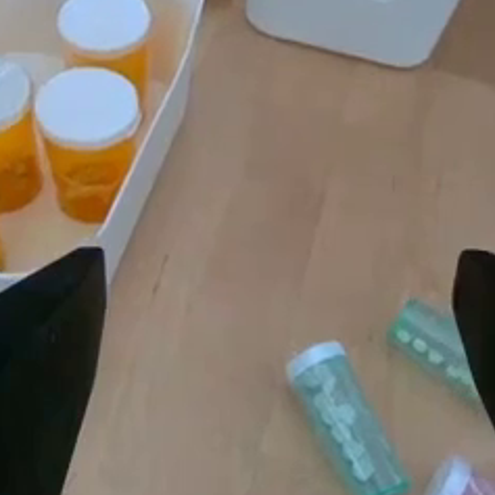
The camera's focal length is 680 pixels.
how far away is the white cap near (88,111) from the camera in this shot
About 29.3 centimetres from the camera.

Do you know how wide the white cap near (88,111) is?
Something like 4.4 centimetres.

